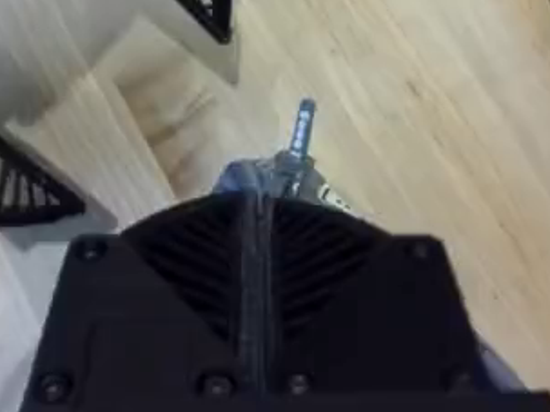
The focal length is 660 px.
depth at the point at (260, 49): 37.0 centimeters.
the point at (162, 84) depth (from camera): 36.3 centimeters.
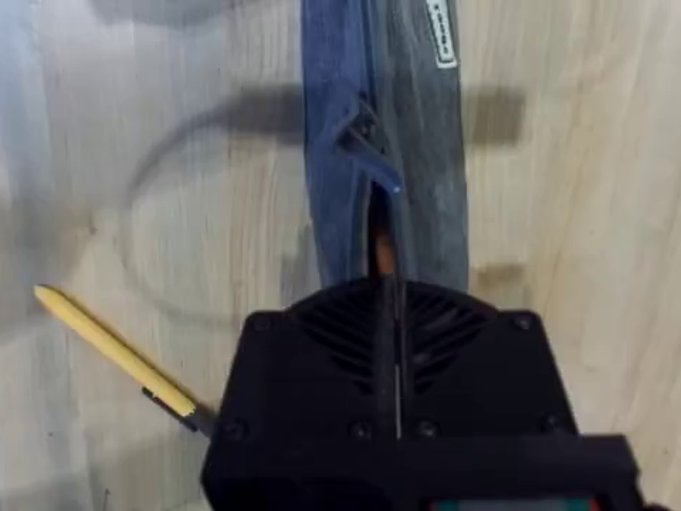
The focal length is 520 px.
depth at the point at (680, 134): 29.4 centimeters.
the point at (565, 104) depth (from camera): 28.7 centimeters.
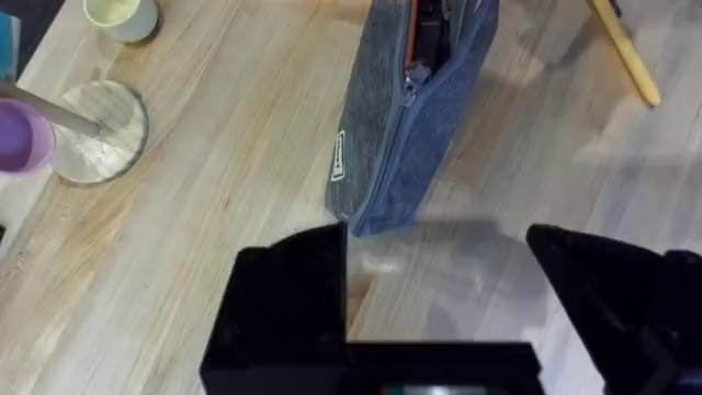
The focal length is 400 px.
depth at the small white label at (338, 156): 32.8 centimeters.
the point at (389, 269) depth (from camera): 33.4 centimeters.
